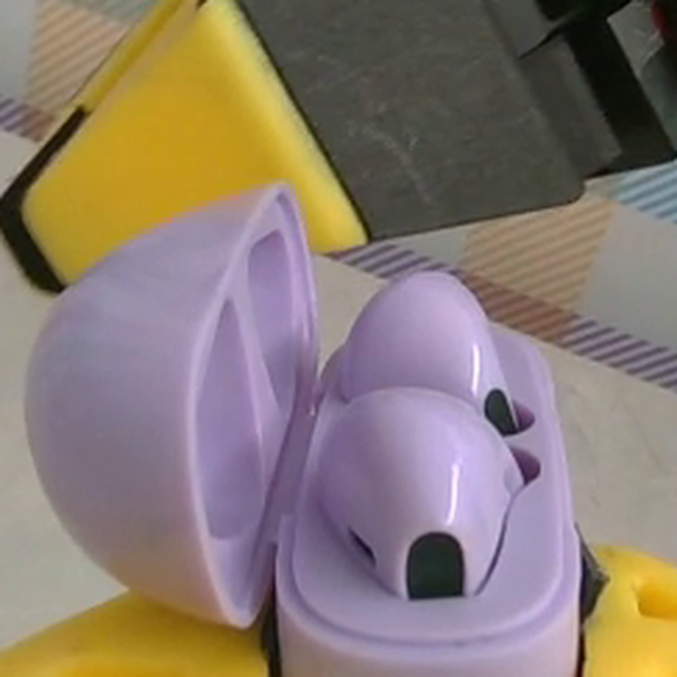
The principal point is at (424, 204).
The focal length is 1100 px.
Tell me the coordinates of the purple earbud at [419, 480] in the camera's frame of reference, where the axes are x right, y down, z forward, in centimeters.
0.0, 1.8, 7.1
